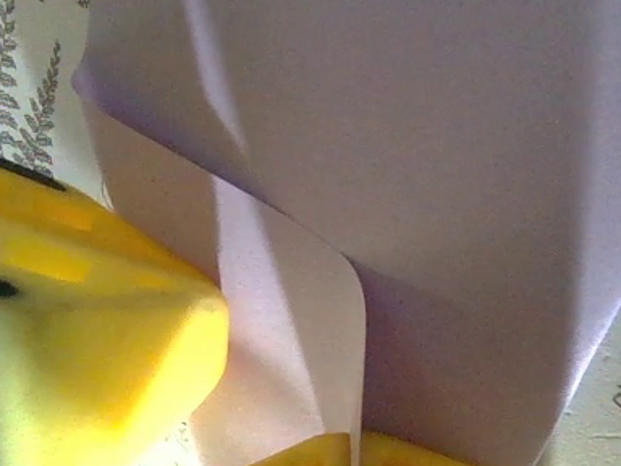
(1) Which has the larger distance to the camera, the spot at pixel (144, 214) or the spot at pixel (275, 93)?
(1) the spot at pixel (144, 214)
(2) the spot at pixel (275, 93)
Solution: 1
(2) Which has the larger depth value, the spot at pixel (188, 408) or the spot at pixel (71, 94)?
(1) the spot at pixel (71, 94)
(2) the spot at pixel (188, 408)
Solution: 1
(3) How far away from the viewer does the spot at pixel (616, 50) sit?
(1) 127 mm
(2) 60 mm
(3) 269 mm
Solution: 2
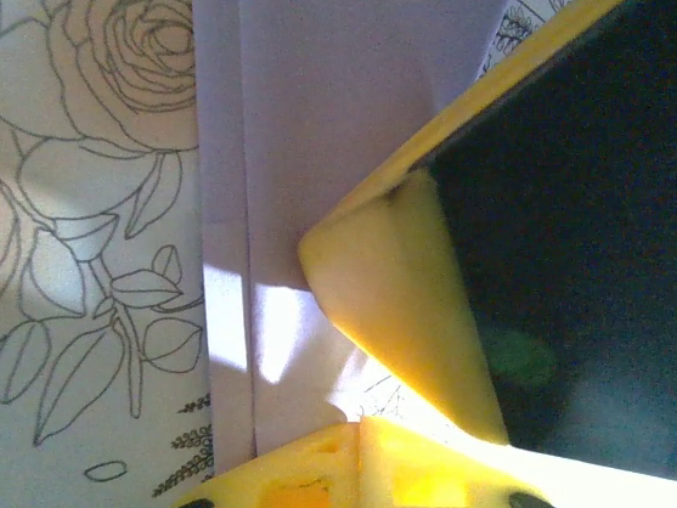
(4) Which has the larger distance to the camera, the spot at pixel (297, 312) or the spot at pixel (581, 23)?
(1) the spot at pixel (581, 23)
(2) the spot at pixel (297, 312)
Solution: 2
(5) How far away from the viewer does the spot at pixel (30, 276) sit?
(1) 63 mm
(2) 129 mm
Solution: 1
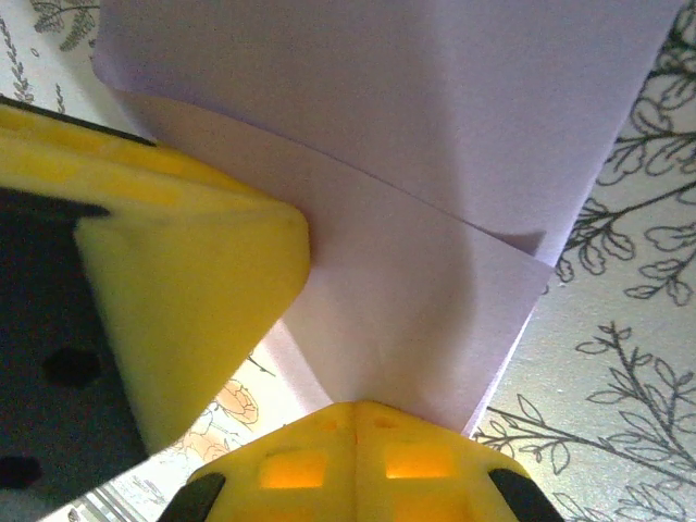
(6) Which has the larger distance to the camera, the spot at pixel (414, 51) or the spot at pixel (339, 419)?
(1) the spot at pixel (414, 51)
(2) the spot at pixel (339, 419)
Solution: 2
(7) How far away from the viewer does the spot at pixel (434, 188) sit?
(1) 64 mm
(2) 38 mm
Solution: 1
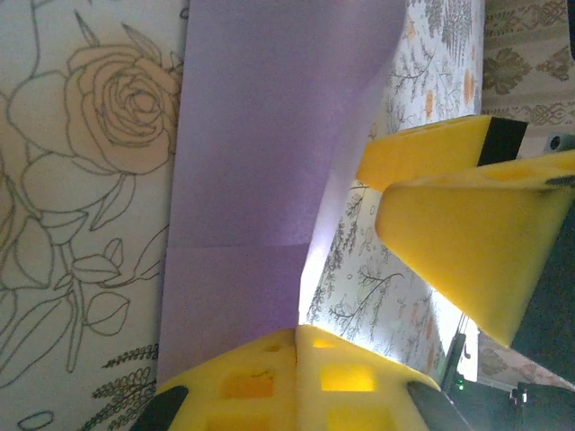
(8) Which has the larger distance to the camera, the spot at pixel (306, 303) or the spot at pixel (30, 62)?
(1) the spot at pixel (306, 303)
(2) the spot at pixel (30, 62)
Solution: 1
(9) How far away from the viewer does the spot at pixel (347, 216) sit?
(1) 87 mm
(2) 300 mm
(3) 162 mm
Solution: 3
